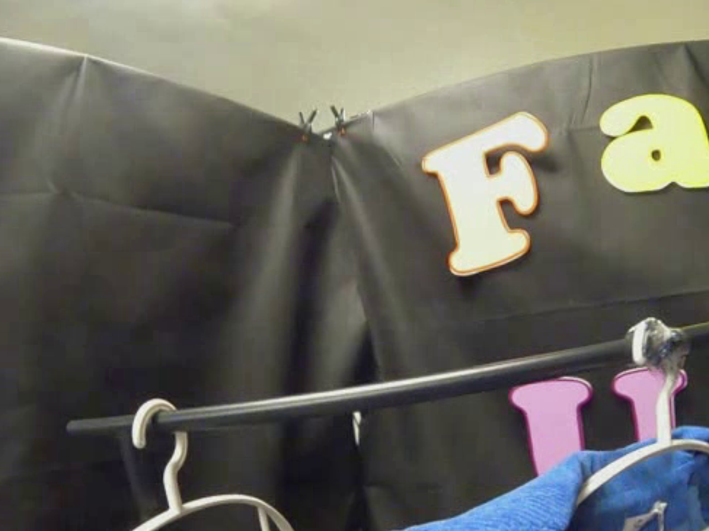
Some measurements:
**Question:** Check whether the distance from the camera to the point at (208, 300) exceeds 400 mm.
**Answer:** yes

**Question:** What is the direct line distance between the point at (422, 322) and the point at (682, 200)? Report lengths in mm. Roughly is fine.
**Answer:** approx. 571 mm

**Question:** What's the depth to the point at (527, 189)? Report lengths in mm. Roughly is fine.
**Answer:** approx. 834 mm

**Question:** How far from the camera would you say the point at (666, 115) is? Report lengths in mm. Roughly is fine.
**Answer:** approx. 701 mm

**Question:** Give me the depth of the point at (422, 322). Report lengths in mm. Roughly is fine.
**Answer:** approx. 923 mm

**Question:** How far does the point at (453, 309) sit from the point at (208, 300)? Report lengths in mm. Roughly is fine.
**Answer:** approx. 460 mm

**Question:** Of the point at (682, 200) and the point at (453, 309), which sits deeper in the scene?
**Answer:** the point at (453, 309)

